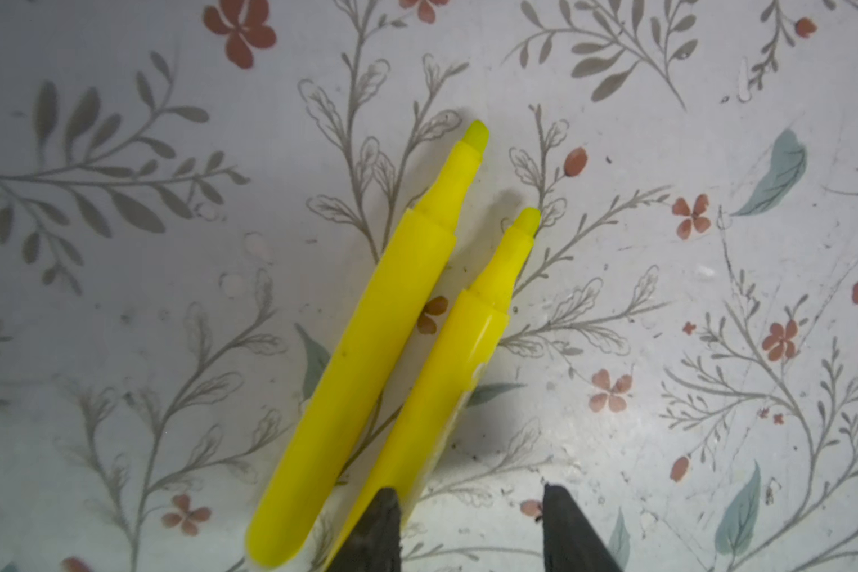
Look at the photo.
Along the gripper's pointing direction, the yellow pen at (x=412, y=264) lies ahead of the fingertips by 22 millimeters.
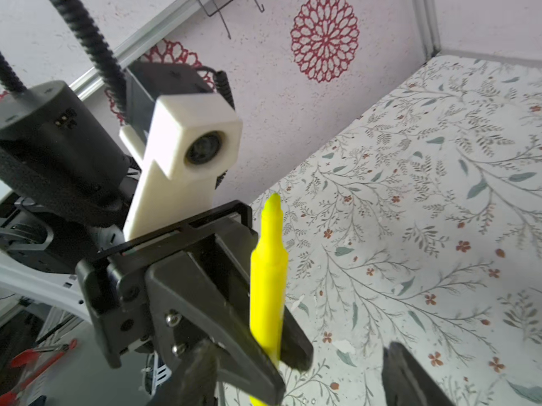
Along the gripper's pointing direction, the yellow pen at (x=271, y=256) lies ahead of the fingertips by 23 millimeters.
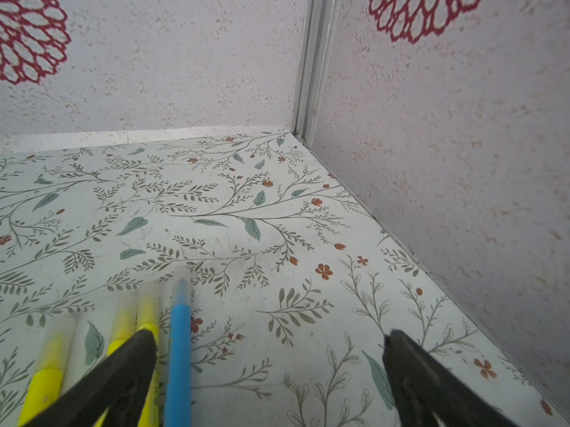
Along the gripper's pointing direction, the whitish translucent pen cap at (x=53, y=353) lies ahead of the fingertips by 40 millimeters.
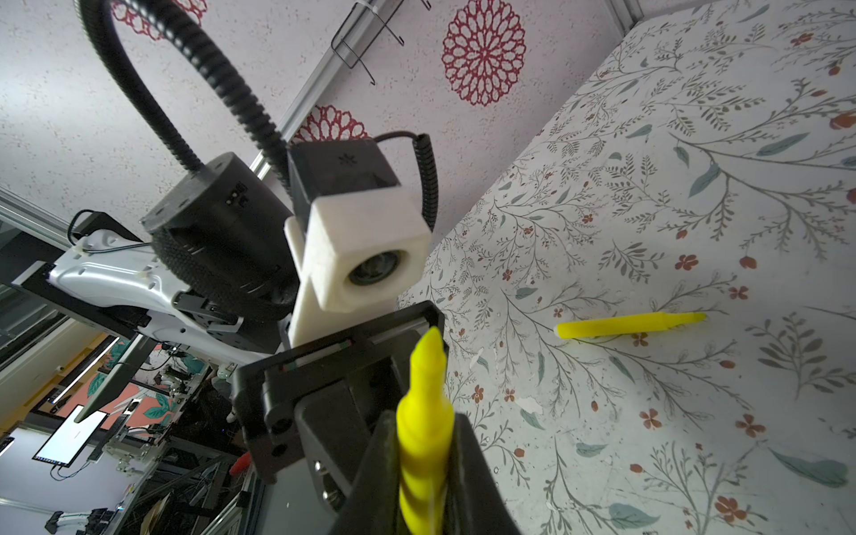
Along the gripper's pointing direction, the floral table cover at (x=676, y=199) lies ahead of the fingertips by 248 millimeters.
